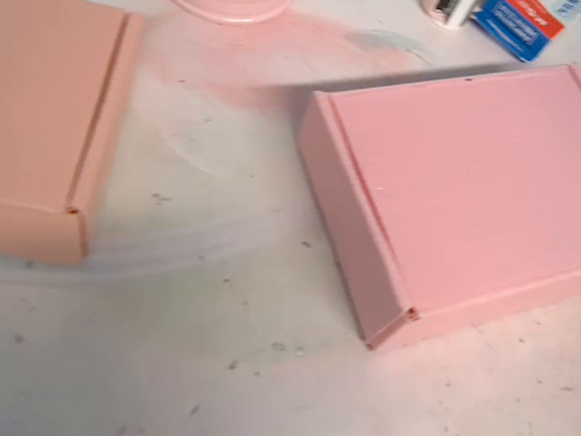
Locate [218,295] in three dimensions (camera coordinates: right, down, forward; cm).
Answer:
(-3.3, 3.2, 25.5)

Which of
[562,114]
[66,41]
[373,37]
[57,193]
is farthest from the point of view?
[373,37]

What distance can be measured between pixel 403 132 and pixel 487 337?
9.9cm

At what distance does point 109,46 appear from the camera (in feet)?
0.81

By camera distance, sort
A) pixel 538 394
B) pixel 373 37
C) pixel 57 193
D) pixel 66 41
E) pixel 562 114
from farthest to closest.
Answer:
pixel 373 37 > pixel 562 114 > pixel 538 394 > pixel 66 41 > pixel 57 193

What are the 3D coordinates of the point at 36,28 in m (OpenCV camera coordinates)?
(-0.113, -0.078, 0.241)

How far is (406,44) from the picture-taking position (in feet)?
1.15

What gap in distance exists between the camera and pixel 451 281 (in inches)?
9.29

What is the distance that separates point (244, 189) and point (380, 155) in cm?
6.9

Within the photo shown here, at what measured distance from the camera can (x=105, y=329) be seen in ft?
0.78

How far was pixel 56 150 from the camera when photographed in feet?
0.72

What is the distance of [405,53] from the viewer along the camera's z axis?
34.7 centimetres

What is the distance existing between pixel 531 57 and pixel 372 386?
23.1cm

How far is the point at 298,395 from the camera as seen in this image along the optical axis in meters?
0.25

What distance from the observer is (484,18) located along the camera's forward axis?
1.219 ft

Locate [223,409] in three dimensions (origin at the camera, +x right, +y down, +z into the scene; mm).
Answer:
(-28, 72, 236)

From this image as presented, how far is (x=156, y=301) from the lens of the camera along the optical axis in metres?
0.25

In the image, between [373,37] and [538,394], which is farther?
[373,37]

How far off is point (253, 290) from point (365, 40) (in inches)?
6.63

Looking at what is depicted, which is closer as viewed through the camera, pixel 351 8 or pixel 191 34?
pixel 191 34

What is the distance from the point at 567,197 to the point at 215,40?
0.646ft

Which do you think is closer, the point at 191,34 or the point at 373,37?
the point at 191,34

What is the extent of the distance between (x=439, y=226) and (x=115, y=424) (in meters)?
0.15
